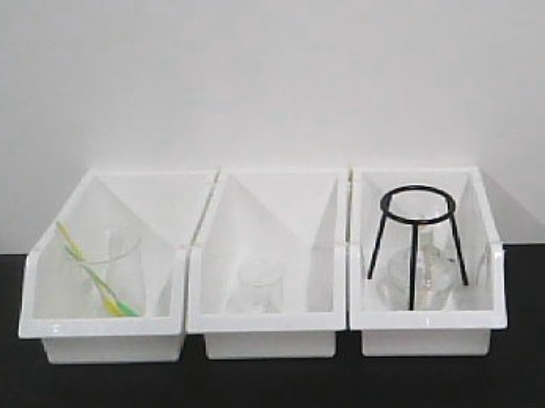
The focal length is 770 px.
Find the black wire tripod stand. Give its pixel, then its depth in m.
(415, 206), 0.945 m
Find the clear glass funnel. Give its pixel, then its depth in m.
(120, 280), 0.914 m
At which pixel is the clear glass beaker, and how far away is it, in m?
(259, 278), 0.903 m
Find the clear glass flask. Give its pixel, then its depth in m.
(437, 276), 0.863 m
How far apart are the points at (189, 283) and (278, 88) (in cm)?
25.4
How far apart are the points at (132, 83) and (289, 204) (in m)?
0.231
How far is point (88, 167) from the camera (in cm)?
92.9
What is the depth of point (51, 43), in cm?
87.1
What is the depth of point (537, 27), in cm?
87.4
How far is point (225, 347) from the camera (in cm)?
78.1
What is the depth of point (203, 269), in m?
0.767
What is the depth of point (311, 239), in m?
0.963
